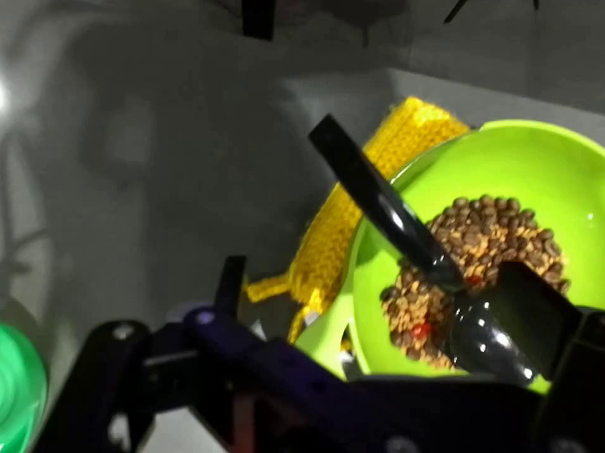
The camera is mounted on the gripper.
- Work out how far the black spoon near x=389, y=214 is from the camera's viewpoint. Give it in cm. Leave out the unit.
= 23.5
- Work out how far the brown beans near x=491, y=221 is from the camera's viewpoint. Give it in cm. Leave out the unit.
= 32.6
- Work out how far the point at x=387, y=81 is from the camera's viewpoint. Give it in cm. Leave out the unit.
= 36.0
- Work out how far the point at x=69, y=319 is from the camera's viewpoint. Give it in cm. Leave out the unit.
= 32.2
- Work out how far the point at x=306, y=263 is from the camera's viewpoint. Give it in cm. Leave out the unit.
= 31.2
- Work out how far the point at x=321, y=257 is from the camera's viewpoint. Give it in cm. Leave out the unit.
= 31.0
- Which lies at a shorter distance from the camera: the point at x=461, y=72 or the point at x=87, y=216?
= point at x=87, y=216
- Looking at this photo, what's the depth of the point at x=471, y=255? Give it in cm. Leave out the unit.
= 32.4
